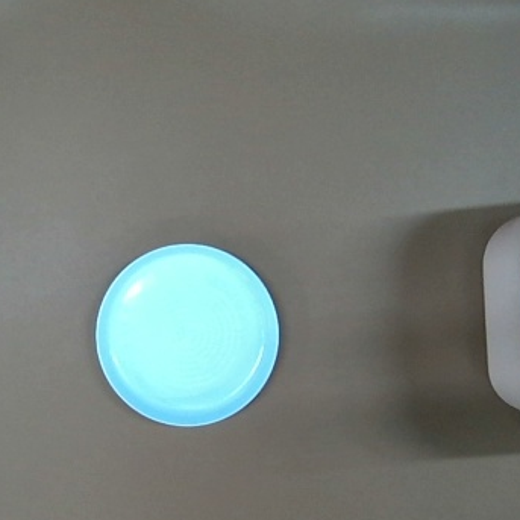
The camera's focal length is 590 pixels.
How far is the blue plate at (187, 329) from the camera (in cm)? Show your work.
True size ≈ 18.6 cm
Edges: (96, 335), (278, 335)
Size in pixels = 278 - 96 = 182 px
Distance = focal length * true size / size in pixels = 590 * 18.6 / 182 = 60.3 cm
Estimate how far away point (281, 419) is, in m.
0.618
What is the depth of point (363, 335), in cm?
60.8
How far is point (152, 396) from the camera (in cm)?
61.4
